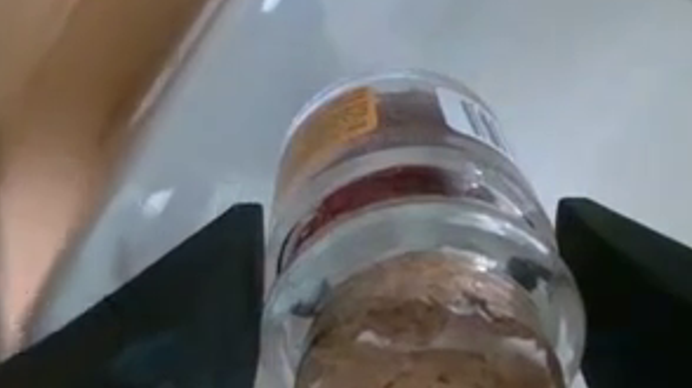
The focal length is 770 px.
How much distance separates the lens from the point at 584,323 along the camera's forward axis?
0.094 metres

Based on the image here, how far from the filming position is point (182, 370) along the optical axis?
0.072m

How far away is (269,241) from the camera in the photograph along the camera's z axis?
10.6cm

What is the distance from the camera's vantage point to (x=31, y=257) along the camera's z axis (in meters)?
0.159

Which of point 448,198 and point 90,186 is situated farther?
point 90,186

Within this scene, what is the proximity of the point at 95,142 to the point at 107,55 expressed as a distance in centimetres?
1.8

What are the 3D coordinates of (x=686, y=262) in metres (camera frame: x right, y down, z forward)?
(0.038, 0.007, 0.087)

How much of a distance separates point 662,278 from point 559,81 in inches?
4.44

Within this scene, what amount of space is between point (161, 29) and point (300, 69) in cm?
3.1

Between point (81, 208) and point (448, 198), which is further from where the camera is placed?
point (81, 208)

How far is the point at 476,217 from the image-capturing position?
3.69 inches

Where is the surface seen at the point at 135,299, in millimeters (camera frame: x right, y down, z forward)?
(-21, 11, 77)

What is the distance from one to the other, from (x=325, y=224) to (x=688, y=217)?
0.149 meters

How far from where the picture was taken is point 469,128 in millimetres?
111

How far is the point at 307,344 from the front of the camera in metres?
0.090

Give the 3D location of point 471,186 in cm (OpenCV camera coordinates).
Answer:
(1.6, -0.1, 9.8)

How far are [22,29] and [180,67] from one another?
0.105 ft

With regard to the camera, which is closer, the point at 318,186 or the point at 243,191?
the point at 318,186

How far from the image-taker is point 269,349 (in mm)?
96

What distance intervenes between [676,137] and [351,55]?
0.093m

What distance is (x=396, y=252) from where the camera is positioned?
0.090 meters
